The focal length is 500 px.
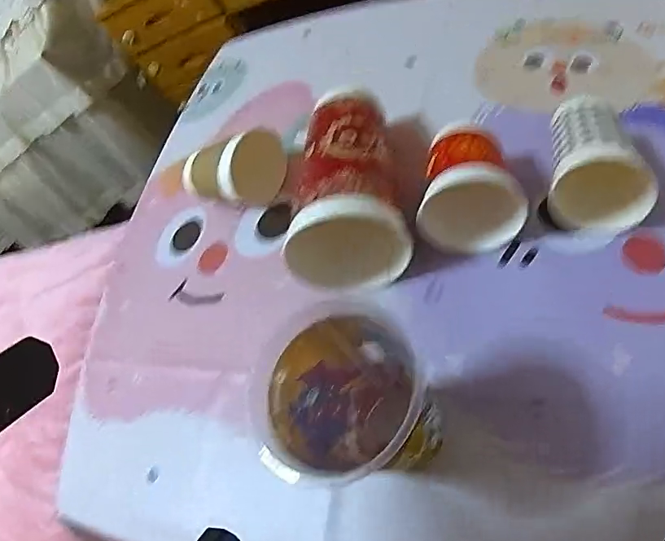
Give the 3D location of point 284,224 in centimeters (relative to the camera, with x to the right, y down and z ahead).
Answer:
(-4.6, -4.4, 46.8)

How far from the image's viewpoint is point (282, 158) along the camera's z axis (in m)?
0.494

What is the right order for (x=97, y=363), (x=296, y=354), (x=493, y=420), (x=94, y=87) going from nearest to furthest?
(x=296, y=354) < (x=493, y=420) < (x=97, y=363) < (x=94, y=87)

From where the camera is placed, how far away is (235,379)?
40.7 centimetres

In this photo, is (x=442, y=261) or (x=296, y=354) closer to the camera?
(x=296, y=354)

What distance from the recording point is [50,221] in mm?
1849

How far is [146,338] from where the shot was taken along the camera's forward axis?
48.4 centimetres

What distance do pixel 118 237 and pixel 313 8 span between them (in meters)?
0.677

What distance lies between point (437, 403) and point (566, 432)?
89 millimetres

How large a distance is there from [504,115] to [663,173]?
0.153m

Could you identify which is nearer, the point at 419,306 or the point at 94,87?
the point at 419,306

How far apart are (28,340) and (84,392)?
427mm

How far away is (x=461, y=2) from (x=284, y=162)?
0.316m

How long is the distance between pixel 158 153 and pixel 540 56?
4.355 feet

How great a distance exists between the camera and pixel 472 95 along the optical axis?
1.506 ft

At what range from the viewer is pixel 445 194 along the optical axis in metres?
0.331

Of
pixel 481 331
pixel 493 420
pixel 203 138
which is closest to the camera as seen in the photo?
pixel 493 420

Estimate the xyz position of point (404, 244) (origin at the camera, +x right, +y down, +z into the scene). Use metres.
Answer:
(0.049, -0.019, 0.348)

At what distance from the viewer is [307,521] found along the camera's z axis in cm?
32.0

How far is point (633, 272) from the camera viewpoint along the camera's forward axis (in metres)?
0.307

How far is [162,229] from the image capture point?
55.8 cm

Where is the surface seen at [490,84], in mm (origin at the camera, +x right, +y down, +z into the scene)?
(143, -192, 459)
